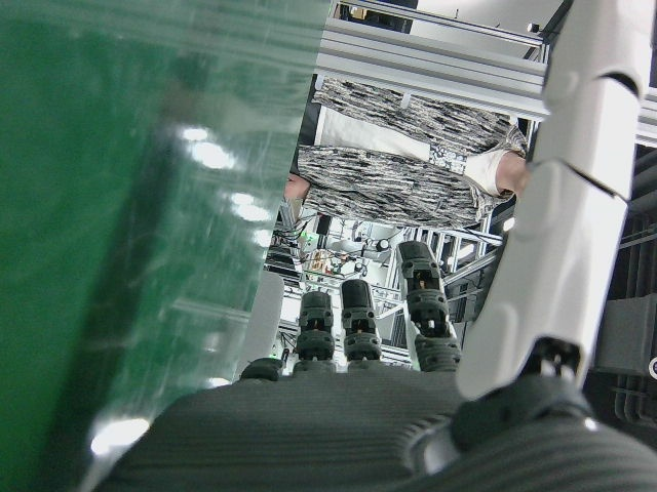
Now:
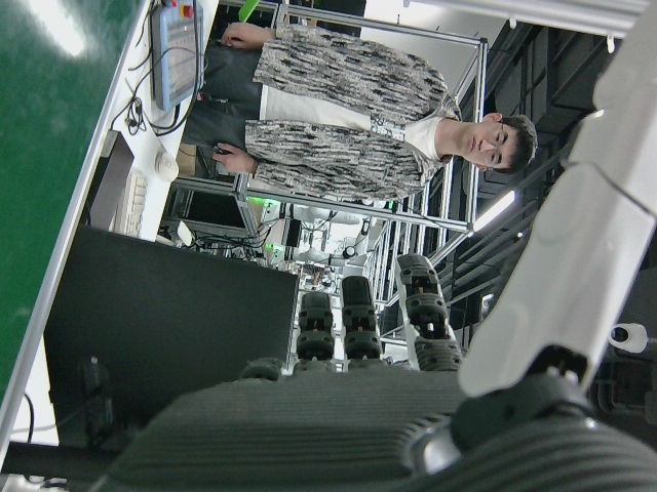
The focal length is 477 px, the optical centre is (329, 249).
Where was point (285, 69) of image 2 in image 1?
[346, 91]
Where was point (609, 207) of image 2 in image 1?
moved
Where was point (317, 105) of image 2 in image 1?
[375, 130]
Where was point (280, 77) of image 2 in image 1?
[340, 99]
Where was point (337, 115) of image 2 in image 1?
[394, 142]
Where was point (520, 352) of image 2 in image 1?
on the gripper
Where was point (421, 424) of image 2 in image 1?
on the gripper
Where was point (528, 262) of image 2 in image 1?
on the gripper
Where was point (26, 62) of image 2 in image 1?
hidden
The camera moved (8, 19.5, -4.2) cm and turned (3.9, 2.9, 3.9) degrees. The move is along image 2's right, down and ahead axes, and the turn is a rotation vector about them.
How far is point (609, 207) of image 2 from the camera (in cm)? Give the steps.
In image 1: it moved, so can't triangulate
Depth ≈ 7.7 cm
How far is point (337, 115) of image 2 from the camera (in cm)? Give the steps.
In image 1: (394, 142)
Lens distortion: small
With the camera's turn undone = (394, 142) rotated by (-3.9, -2.9, -3.9) degrees = (363, 173)
Disparity in y = 173 − 115 = 58 px
Pixels from centre = 173 − 249 = -76 px
Depth = (focal length × move down − pixels from centre × move ahead) / disparity = (477 × 19.5 − (-76) × (-4.2)) / 58 = (9301.5 − 319.2) / 58 = 8982.3 / 58 = 154.9 cm
